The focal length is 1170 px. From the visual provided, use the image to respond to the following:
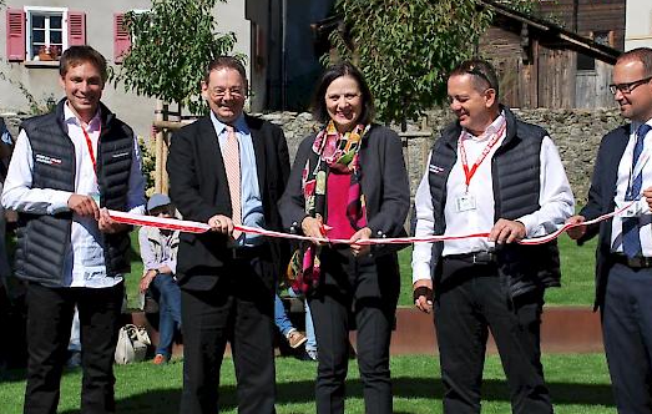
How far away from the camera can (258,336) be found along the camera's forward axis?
5.83 m

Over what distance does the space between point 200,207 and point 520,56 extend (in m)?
25.9

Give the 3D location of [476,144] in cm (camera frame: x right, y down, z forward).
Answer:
(71, -29, 546)

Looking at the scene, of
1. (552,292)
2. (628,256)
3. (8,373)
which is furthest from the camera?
(552,292)

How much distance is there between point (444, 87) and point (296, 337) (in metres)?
6.37

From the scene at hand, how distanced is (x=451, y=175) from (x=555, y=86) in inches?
1028

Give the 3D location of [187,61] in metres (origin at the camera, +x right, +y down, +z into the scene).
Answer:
(-2.34, -2.46, 19.88)

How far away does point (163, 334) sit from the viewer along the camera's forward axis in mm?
9603

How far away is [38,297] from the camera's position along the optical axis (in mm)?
5677

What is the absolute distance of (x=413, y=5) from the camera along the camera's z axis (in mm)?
14918

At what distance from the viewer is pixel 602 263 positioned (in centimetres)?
533

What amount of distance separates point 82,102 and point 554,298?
7.60 m

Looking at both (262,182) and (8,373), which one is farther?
(8,373)

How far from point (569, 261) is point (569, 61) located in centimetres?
1645

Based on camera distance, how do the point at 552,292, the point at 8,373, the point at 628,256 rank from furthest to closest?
the point at 552,292
the point at 8,373
the point at 628,256

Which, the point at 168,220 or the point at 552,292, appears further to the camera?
the point at 552,292

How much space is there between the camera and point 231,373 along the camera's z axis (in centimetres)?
894

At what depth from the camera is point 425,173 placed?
565 cm

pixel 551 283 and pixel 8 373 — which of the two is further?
pixel 8 373

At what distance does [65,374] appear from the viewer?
8.87 meters

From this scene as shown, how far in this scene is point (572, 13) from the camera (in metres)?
53.8

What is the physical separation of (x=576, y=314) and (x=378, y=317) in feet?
15.8

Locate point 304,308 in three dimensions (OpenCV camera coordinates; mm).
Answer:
(-180, 864, 9943)
